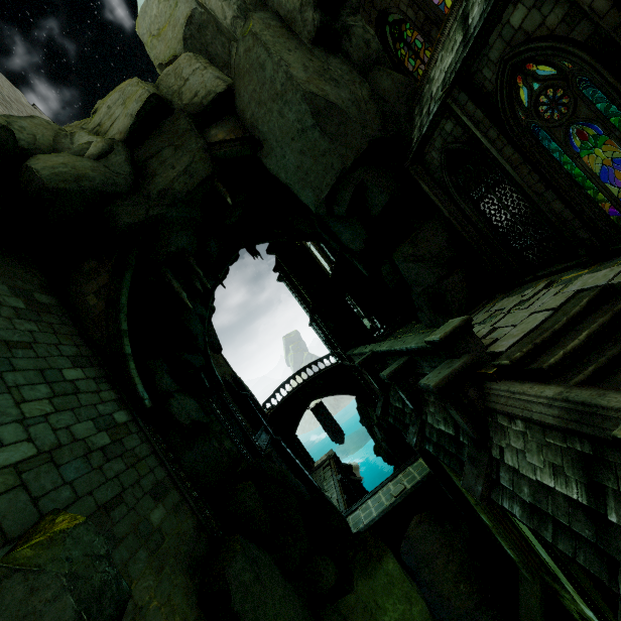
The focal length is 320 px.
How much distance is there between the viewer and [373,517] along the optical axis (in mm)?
17834

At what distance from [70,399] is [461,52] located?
44.8 ft

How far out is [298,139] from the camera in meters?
12.0

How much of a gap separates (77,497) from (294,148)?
12.5 m

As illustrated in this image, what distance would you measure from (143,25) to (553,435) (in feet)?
74.0

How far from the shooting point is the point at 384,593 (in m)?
11.6

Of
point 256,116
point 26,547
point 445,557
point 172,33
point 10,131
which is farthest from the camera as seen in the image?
point 445,557

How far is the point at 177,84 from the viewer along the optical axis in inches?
498

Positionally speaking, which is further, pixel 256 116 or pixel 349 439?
pixel 349 439

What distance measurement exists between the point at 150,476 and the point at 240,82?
1430cm

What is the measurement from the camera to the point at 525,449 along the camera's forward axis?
227 inches

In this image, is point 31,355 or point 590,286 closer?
point 590,286

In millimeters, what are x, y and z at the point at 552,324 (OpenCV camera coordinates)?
(4835, 270, 6495)

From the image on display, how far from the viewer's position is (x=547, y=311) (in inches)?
286

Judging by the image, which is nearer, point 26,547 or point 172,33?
point 26,547

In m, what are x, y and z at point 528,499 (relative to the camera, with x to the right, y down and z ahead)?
(3.77, 3.27, 5.65)

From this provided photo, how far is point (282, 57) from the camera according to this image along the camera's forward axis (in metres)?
10.9

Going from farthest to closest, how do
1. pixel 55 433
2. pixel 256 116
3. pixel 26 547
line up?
pixel 256 116
pixel 55 433
pixel 26 547

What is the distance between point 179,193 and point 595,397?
13.5 metres

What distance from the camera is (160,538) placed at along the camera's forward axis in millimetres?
8690

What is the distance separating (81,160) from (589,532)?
1567 cm

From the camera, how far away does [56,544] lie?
447 centimetres

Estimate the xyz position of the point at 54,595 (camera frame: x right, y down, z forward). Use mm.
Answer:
(-3176, 3534, 4005)
